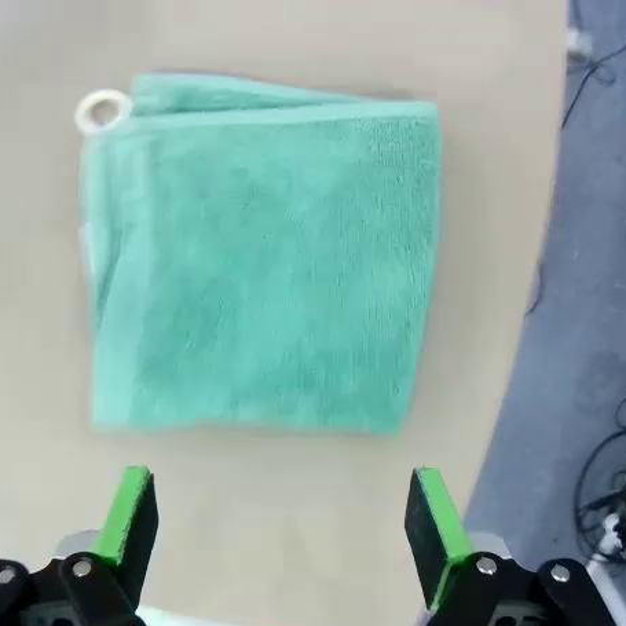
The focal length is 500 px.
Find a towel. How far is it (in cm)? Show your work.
Location: (263, 255)
Edges: (253, 425), (259, 82)
Apparent size = √((259 - 253)² + (425 - 82)²) = 343 px
Actual size ≈ 18.4 cm
Depth = focal length · actual size / apparent size = 500 · 18.4 / 343 = 26.8 cm
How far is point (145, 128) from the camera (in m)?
0.24
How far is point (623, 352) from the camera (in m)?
1.15
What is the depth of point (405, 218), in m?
0.24
